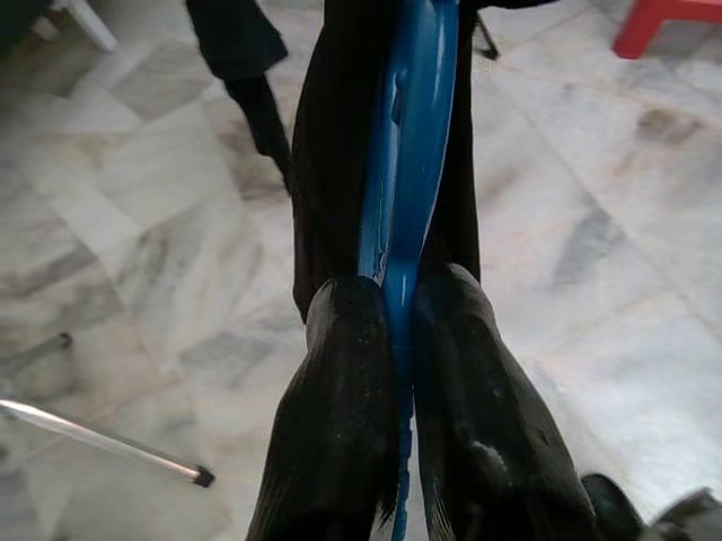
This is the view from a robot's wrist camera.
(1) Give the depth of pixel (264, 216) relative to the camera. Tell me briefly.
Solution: About 97.4 centimeters from the camera.
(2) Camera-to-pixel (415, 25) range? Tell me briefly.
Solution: 7.5 centimeters, roughly.
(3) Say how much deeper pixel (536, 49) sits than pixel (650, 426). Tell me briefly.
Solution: Approximately 30.5 centimeters.
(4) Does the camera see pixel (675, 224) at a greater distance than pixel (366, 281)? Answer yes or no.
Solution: Yes.
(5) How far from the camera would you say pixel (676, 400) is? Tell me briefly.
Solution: About 72.7 centimeters.
